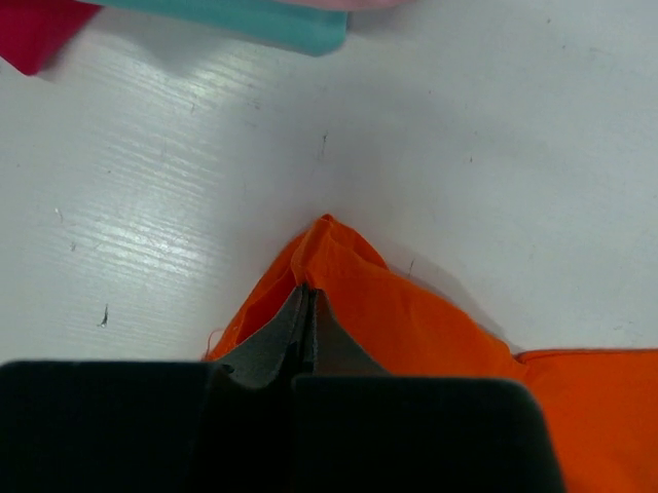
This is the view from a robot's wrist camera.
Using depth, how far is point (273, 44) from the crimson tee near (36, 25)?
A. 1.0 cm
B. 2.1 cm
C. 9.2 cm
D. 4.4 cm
C
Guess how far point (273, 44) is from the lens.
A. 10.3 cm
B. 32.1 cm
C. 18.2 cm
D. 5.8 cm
C
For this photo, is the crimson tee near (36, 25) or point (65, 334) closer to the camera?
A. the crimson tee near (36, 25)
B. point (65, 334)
A
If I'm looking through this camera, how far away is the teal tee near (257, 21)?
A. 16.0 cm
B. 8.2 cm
A
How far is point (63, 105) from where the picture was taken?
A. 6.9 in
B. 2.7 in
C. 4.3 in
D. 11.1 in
A
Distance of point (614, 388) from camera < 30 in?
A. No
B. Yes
B
